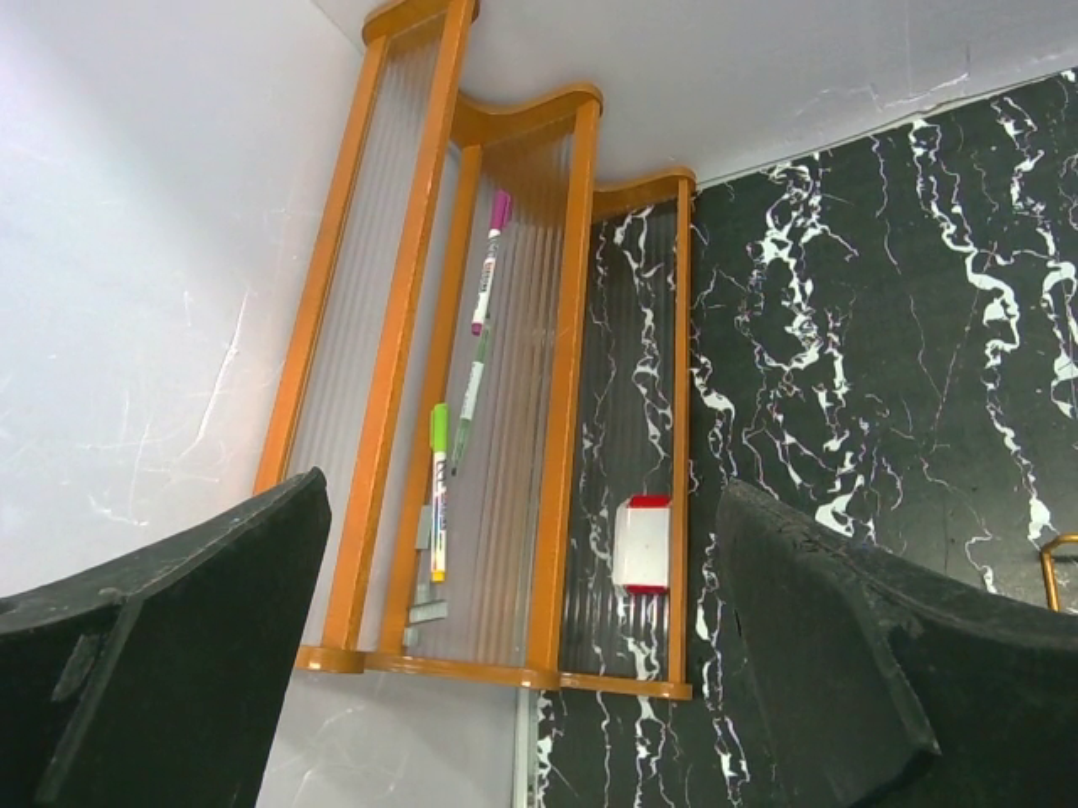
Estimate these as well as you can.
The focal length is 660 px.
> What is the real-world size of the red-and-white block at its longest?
8.0 cm
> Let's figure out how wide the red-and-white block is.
4.6 cm
